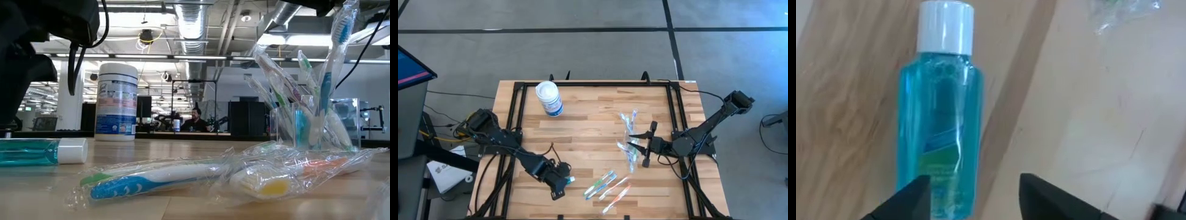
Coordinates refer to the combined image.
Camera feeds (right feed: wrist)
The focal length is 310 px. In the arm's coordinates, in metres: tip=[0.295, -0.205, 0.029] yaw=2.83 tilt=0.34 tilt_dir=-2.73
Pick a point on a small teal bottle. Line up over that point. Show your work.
Small teal bottle: pixel (940, 118)
Going straight down, the gripper lands at: (964, 170)
Error right in the picture ~ -0.010 m
Error up in the picture ~ 0.022 m
Picture right, in the arm's axes = (cos(yaw), sin(yaw)) = (cos(2.83), sin(2.83)) = (-0.952, 0.307)
Picture up, in the arm's axes = (-sin(yaw), cos(yaw)) = (-0.307, -0.952)
Move = error right * picture right + error up * picture up = -0.010 * (-0.952, 0.307) + 0.022 * (-0.307, -0.952) = (0.003, -0.024) m
Goal = tip + move = (0.295, -0.205) + (0.003, -0.024) = (0.298, -0.229) m
Length of the move = sqrt(0.003**2 + (-0.024)**2) = 0.024 m
Lined up to begin with (within 0.02 m)? 0.024 >= 0.02, so no
